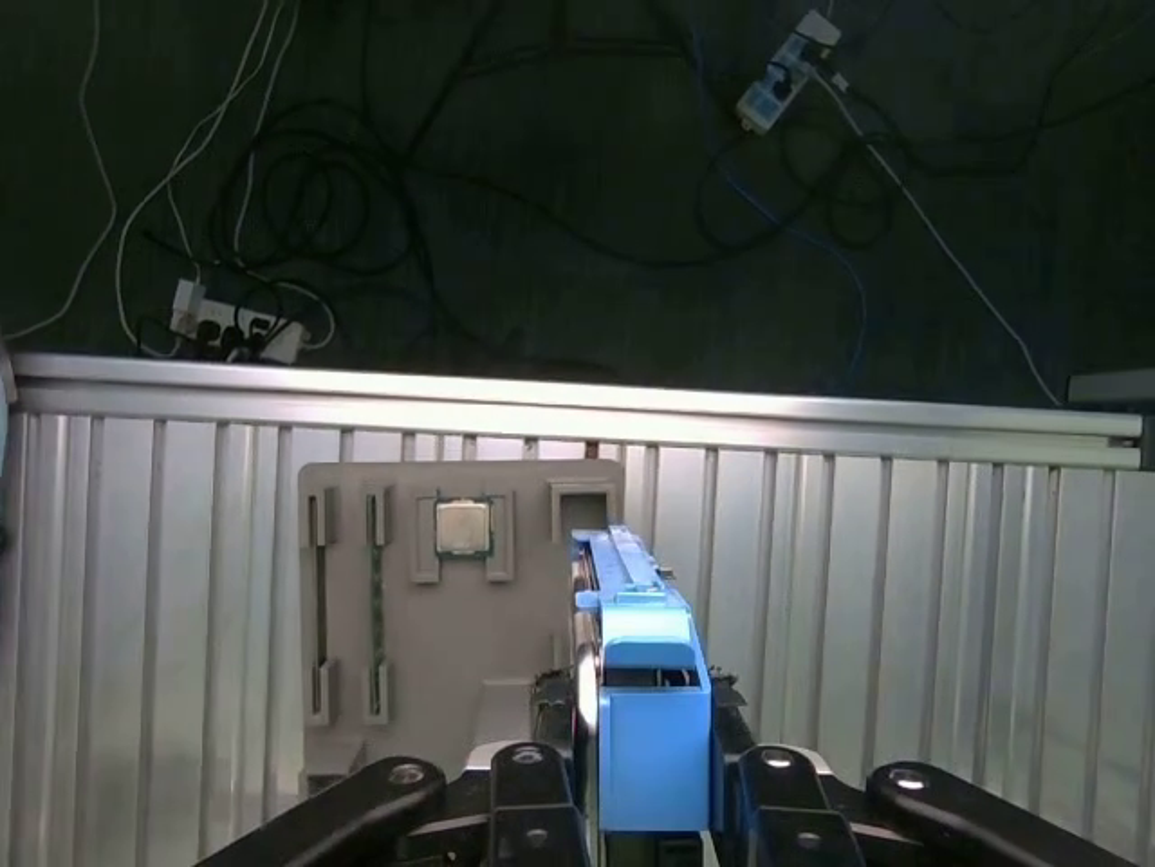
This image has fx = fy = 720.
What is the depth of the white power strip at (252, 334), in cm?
128.3
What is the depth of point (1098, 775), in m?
0.488
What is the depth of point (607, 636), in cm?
13.9
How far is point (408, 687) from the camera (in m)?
0.458
